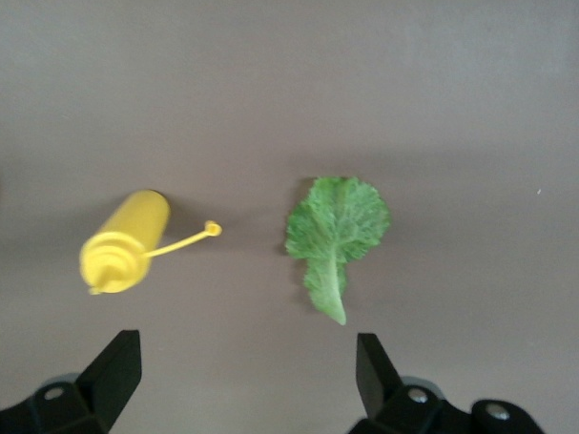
Q: If the leaf stays put and the yellow squeeze bottle at x=115, y=257 is nudged sideways toward it, is the yellow squeeze bottle at x=115, y=257 nudged right or left?
A. right
B. left
A: A
Q: If this photo were printed on clear film and viewed from the front, would the yellow squeeze bottle at x=115, y=257 be on the left or right of the leaf?
A. left
B. right
A: A
Q: If a radar at the camera scanned the scene, which of the yellow squeeze bottle at x=115, y=257 or the leaf would give the shorter echo delay?
A. the leaf
B. the yellow squeeze bottle
A: B
